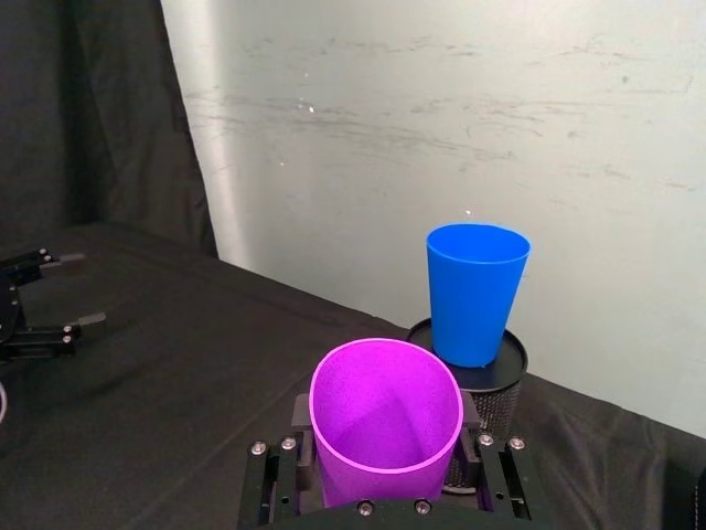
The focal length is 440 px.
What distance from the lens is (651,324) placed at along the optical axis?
63.0 cm

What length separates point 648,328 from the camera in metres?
0.635

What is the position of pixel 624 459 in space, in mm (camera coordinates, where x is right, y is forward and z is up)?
(212, 334, -151)

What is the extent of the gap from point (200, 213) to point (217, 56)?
0.334m

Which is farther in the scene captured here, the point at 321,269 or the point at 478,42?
the point at 321,269

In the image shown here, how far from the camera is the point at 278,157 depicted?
919 mm

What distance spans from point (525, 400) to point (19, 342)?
41.2 cm

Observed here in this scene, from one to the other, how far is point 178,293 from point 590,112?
596 millimetres

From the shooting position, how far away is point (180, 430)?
367mm

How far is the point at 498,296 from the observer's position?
0.851ft

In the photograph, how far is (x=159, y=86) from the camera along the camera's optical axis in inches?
33.32

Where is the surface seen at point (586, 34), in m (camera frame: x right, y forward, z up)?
(0.296, 0.543, 0.291)

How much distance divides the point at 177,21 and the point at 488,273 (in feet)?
3.092

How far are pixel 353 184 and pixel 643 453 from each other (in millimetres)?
623

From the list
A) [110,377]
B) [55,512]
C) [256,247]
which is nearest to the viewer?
[55,512]

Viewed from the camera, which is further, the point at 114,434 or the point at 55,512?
the point at 114,434

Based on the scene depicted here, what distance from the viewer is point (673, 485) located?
1.042 ft

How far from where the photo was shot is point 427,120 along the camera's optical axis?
70.3cm

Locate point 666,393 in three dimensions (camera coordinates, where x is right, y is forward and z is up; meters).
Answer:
(0.481, 0.658, -0.195)

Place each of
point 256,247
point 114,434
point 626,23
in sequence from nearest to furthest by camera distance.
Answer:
point 114,434
point 626,23
point 256,247

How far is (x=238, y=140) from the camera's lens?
0.968 m

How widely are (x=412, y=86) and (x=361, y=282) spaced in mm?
403

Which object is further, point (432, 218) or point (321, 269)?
point (321, 269)
